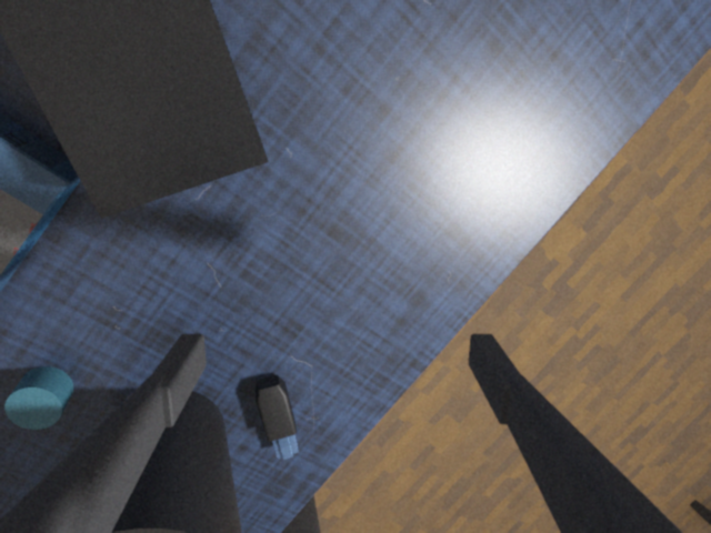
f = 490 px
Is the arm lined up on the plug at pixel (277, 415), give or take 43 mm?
No.

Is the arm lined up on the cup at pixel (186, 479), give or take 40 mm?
No.

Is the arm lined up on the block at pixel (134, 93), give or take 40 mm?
No.

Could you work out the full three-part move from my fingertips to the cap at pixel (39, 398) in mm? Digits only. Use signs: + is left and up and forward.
132, -46, 51

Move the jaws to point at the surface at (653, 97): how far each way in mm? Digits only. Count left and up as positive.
-159, 82

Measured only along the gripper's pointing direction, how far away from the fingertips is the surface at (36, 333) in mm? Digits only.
65

